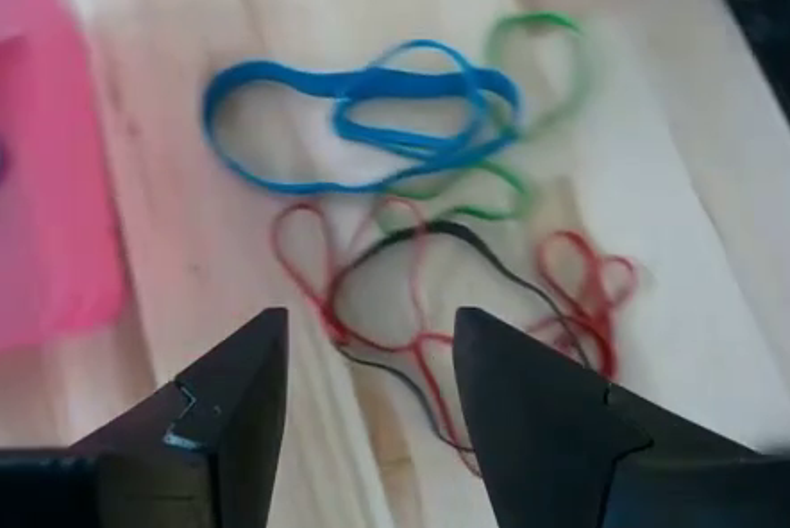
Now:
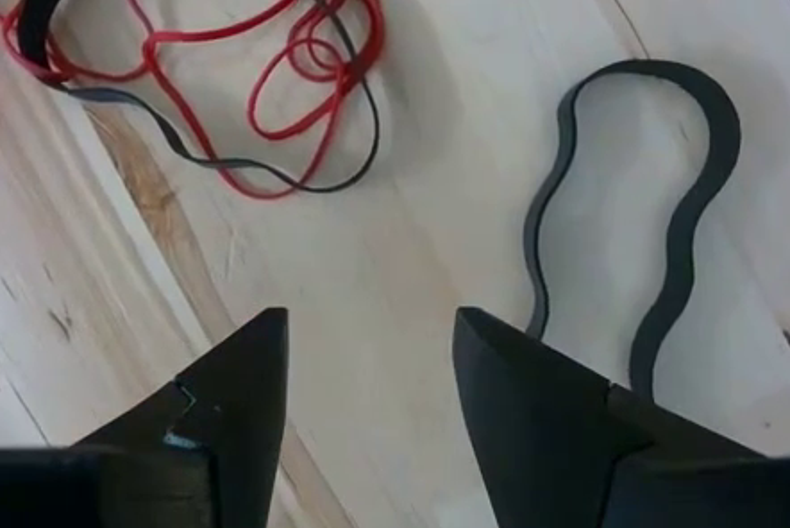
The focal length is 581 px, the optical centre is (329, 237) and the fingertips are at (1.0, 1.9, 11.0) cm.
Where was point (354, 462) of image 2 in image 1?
out of view
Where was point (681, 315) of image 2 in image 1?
out of view
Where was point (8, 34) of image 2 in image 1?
[304, 294]
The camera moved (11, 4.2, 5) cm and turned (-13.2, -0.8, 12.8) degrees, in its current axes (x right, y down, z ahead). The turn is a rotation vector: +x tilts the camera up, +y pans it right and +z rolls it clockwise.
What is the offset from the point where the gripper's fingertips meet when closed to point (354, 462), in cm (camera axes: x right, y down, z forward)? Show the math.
Same point in image 1: out of view, so can't triangulate
Depth ≈ 21.0 cm
Right of the camera = (x − centre x) × depth ÷ focal length = (354 − 329) × 21.0 ÷ 581 = 0.9 cm
Down from the camera = (y − centre y) × depth ÷ focal length = (462 − 237) × 21.0 ÷ 581 = 8.1 cm
Offset = (right, down, depth) − fingertips = (0.9, 8.1, 21.0) − (1.0, 1.9, 11.0) = (-0.1, 6.2, 10.0) cm
Would the fingertips close on that exact spot? no
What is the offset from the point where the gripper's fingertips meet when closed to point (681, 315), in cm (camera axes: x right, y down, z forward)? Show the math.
Same point in image 1: out of view, so can't triangulate
Depth ≈ 19.2 cm
Right of the camera ≈ 11.8 cm
Down from the camera ≈ 2.6 cm
Offset = (right, down, depth) − fingertips = (11.8, 2.6, 19.2) − (1.0, 1.9, 11.0) = (10.8, 0.7, 8.2) cm
Would the fingertips close on that exact spot? no
